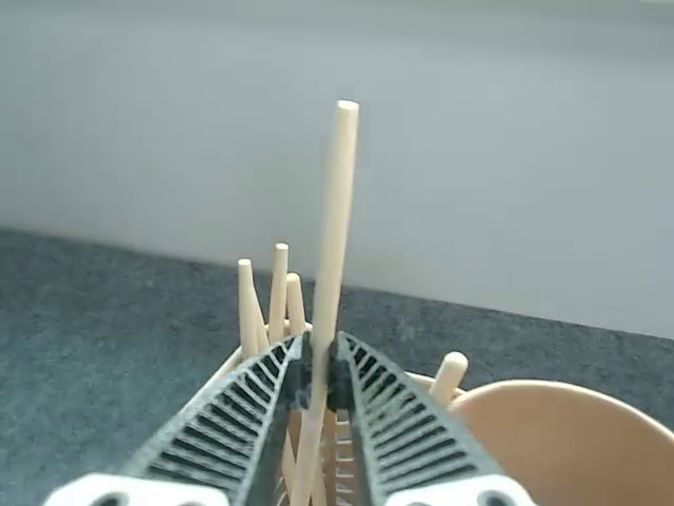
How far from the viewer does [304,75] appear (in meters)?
0.31

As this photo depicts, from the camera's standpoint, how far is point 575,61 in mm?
261

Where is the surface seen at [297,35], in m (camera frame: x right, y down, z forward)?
(-0.031, -0.133, 0.291)

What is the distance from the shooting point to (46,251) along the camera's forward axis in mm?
448

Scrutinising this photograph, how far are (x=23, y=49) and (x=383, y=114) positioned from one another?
271 millimetres

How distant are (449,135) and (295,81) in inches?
4.20

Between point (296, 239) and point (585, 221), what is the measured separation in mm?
221

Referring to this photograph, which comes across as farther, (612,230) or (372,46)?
(612,230)

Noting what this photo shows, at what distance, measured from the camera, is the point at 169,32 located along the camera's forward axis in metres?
0.31

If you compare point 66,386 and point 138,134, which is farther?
point 138,134

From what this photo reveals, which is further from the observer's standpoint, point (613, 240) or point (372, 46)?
point (613, 240)

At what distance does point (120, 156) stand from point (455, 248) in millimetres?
283

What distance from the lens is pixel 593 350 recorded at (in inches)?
14.39

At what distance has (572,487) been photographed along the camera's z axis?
0.14 m

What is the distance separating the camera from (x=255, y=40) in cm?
30.0

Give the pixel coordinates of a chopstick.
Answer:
[339,200]

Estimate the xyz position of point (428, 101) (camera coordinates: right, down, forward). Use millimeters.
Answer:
(50, -95, 299)

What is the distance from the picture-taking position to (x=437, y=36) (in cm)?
27.1
